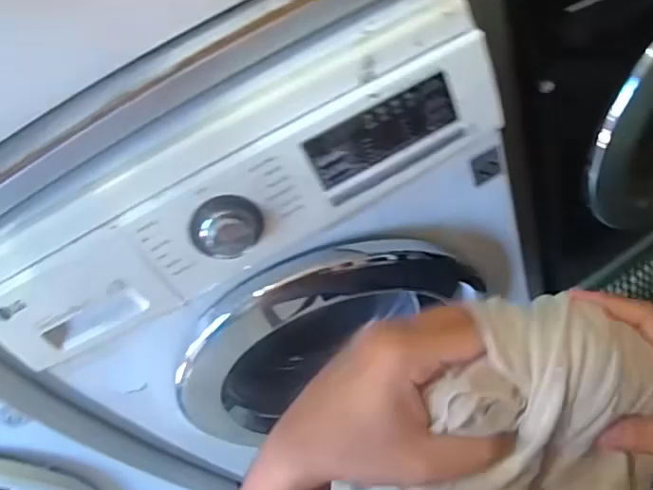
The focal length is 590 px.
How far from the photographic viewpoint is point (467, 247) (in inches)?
28.13

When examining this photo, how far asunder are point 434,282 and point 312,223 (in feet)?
1.03

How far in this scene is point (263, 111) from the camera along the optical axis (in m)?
0.51

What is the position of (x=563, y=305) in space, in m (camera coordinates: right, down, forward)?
(0.119, 0.035, 0.283)

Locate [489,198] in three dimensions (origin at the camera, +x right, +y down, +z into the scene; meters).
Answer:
(0.192, -0.053, 0.672)

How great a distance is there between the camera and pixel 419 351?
10.39 inches

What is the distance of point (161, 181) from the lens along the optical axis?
51.3 cm

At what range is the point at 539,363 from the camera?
25.8 cm

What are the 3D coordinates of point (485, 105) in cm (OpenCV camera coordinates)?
(15.6, -13.5, 54.7)

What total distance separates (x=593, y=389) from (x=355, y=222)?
1.259 ft

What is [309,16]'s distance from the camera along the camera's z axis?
0.49 m

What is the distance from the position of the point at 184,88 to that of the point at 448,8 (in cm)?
24.9

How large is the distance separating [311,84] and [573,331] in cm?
33.6

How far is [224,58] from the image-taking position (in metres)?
0.49

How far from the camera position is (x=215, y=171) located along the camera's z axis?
51.4 cm

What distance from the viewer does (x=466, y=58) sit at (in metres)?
0.51
